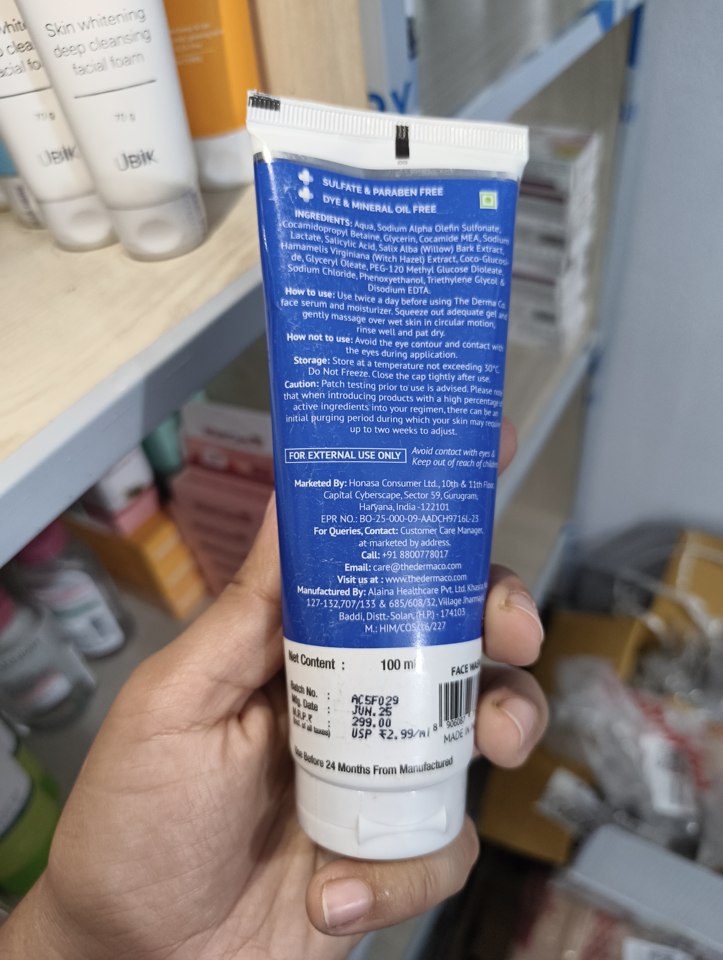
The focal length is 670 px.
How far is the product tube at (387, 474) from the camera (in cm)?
14.8
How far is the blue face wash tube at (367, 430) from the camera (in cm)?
14.8
